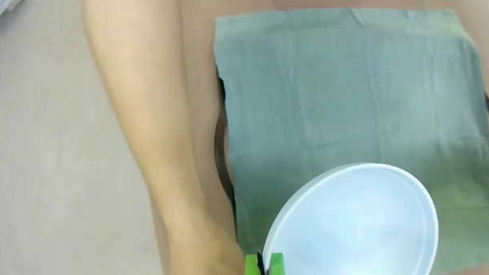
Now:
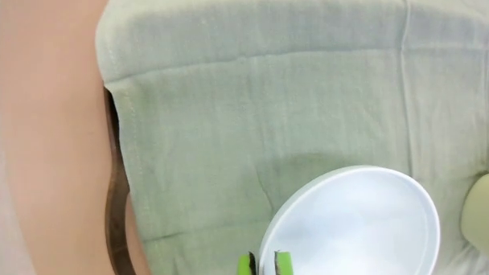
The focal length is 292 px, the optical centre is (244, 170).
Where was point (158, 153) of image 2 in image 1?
[223, 107]
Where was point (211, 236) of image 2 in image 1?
[248, 151]
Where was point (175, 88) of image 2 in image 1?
[232, 76]
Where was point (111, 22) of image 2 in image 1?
[199, 45]
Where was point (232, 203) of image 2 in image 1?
[259, 133]
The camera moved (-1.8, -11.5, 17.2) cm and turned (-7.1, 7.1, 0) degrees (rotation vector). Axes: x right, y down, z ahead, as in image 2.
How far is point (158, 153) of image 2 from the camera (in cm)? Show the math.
Match in image 1: (223, 107)
Lens distortion: small
Corrected for the turn = (223, 107) rotated by (7.1, -7.1, 0) degrees = (185, 66)
Disparity in y = 66 - 153 = -87 px
Pixels from centre = 66 - 170 = -104 px
Depth = (focal length * move down - pixels from centre * move ahead) / disparity = (292 * (-11.5) - (-104) * 17.2) / (-87) = (-3358 - (-1788.8)) / (-87) = -1569.2 / (-87) = 18.0 cm
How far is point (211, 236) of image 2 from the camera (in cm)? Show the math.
Match in image 1: (248, 151)
Lens distortion: small
Corrected for the turn = (248, 151) rotated by (7.1, -7.1, 0) degrees = (211, 114)
Disparity in y = 114 - 236 = -122 px
Pixels from centre = 114 - 170 = -56 px
Depth = (focal length * move down - pixels from centre * move ahead) / disparity = (292 * (-11.5) - (-56) * 17.2) / (-122) = (-3358 - (-963.2)) / (-122) = -2394.8 / (-122) = 19.6 cm
